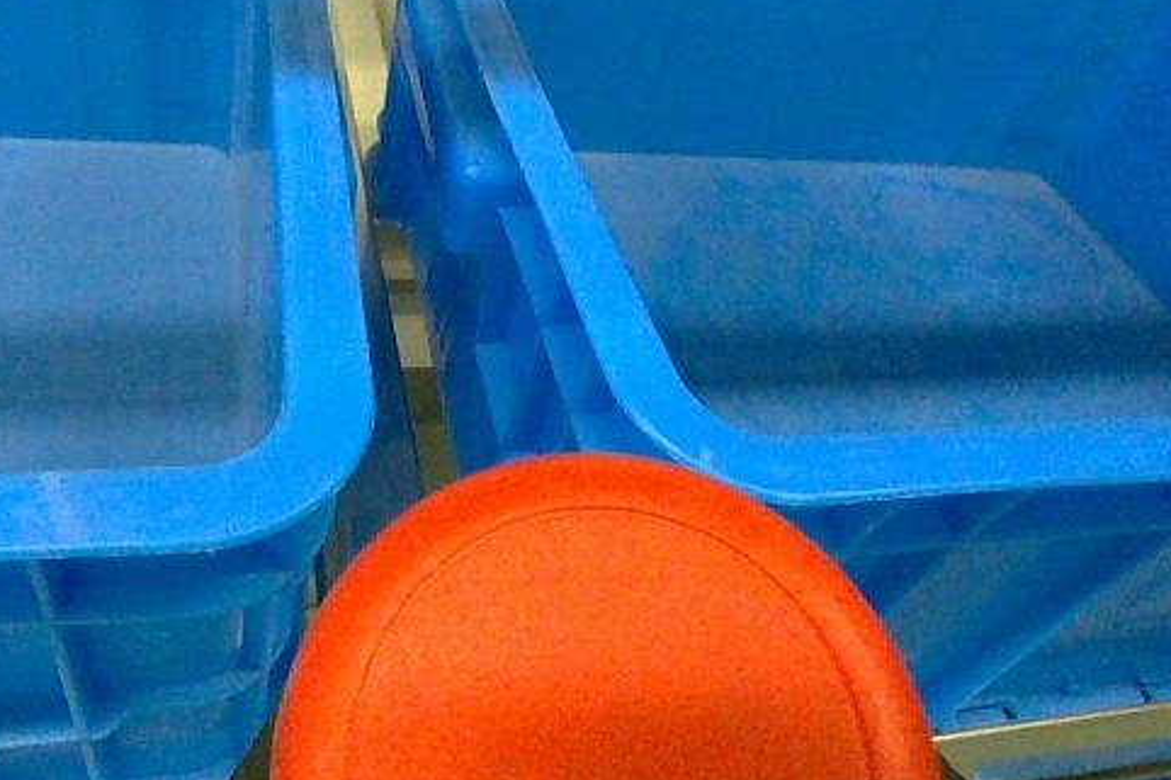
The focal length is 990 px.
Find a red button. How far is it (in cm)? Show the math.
Position in the image: (611, 696)
Edge pixels: (290, 677), (909, 677)
Size in pixels = 909 - 290 = 619 px
Physical size ≈ 3.8 cm
Distance from the camera = focal length · physical size / size in pixels = 990 · 3.8 / 619 = 6.1 cm
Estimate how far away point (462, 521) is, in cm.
7.0
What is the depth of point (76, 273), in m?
0.392
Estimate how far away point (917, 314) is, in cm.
48.4
